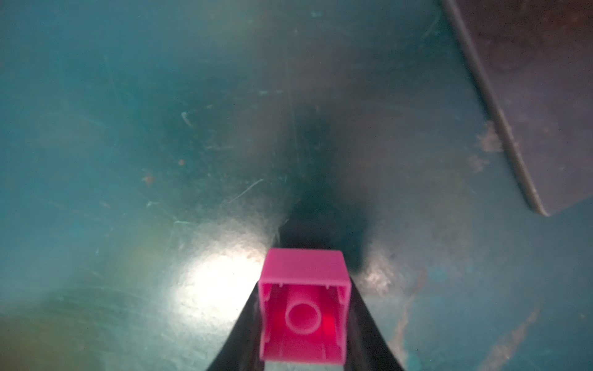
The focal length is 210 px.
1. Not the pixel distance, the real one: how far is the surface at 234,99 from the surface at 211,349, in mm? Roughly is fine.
118 millimetres
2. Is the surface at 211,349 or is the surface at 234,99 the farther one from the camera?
the surface at 211,349
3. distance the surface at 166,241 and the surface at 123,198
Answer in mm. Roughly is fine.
27 millimetres
